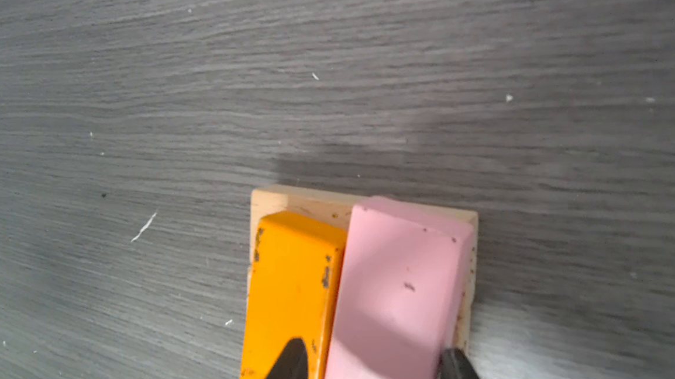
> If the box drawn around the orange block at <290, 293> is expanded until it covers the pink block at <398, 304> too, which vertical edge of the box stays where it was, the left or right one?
left
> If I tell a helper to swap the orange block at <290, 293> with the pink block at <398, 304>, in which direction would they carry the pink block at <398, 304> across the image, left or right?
left
